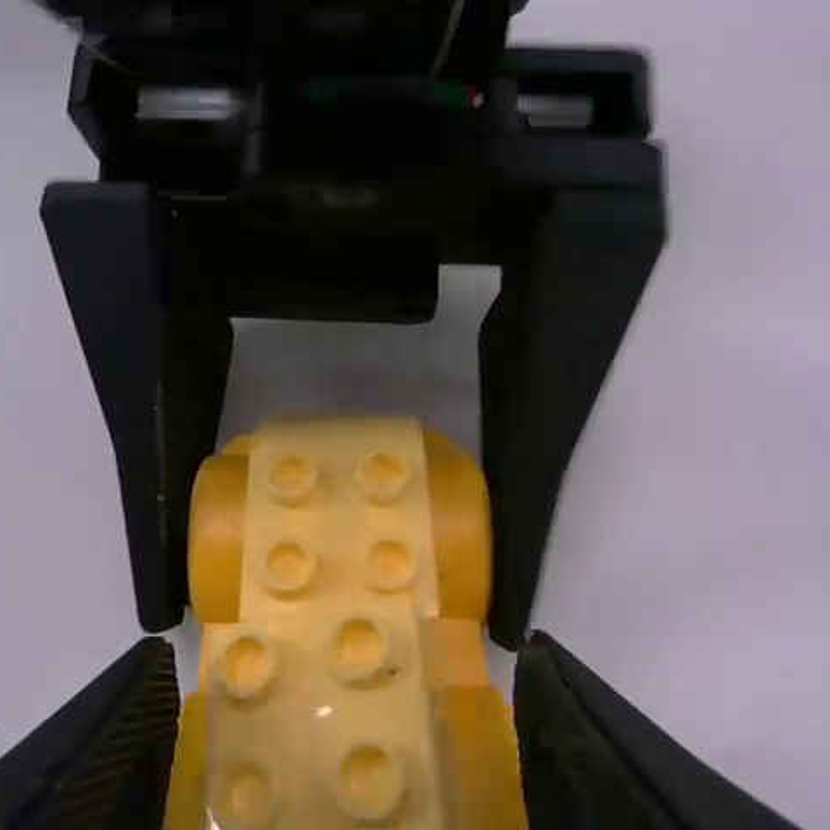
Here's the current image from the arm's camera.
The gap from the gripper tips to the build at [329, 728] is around 0.8 cm.
